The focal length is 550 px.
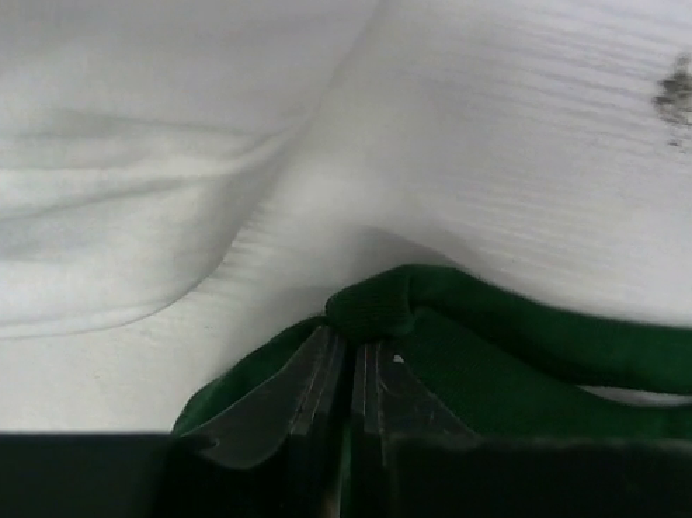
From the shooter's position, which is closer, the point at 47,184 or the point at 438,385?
the point at 47,184

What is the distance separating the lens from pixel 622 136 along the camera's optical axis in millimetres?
134

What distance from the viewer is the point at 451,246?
148 millimetres

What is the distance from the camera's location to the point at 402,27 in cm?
12.5

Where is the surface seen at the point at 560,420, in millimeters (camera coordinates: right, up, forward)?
(63, -47, 155)

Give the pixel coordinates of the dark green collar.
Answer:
(562,347)

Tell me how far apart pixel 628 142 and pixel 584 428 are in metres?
0.082

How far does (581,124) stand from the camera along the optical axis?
0.133 m

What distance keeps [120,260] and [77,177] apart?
2.6cm

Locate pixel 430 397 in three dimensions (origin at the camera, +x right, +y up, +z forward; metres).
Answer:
(0.014, -0.024, 0.092)

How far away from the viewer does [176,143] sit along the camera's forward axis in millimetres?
99

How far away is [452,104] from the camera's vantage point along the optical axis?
132 millimetres

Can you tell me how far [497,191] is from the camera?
0.463ft

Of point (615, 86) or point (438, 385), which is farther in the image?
point (438, 385)

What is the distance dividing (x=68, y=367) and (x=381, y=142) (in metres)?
0.117

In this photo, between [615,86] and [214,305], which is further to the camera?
[214,305]

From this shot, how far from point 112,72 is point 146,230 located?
3.8cm

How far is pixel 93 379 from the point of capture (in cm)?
17.2
